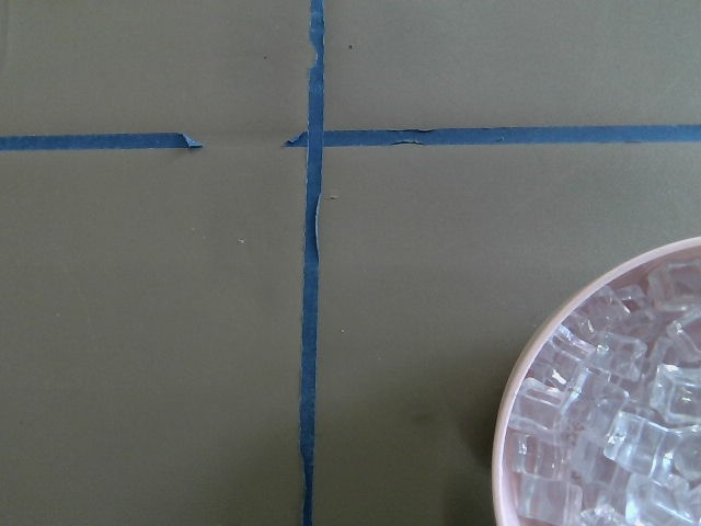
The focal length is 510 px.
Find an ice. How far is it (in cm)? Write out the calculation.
Pixel: (551, 501)
Edge pixels: (518, 495), (579, 507)
Apparent size = sqrt((579 - 518)**2 + (507 - 495)**2) = 62 px
True size ~ 3.0 cm
Depth = focal length * true size / apparent size = 510 * 3.0 / 62 = 24.7 cm
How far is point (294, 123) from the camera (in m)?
0.323
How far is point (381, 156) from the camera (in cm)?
31.7
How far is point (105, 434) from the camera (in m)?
0.329
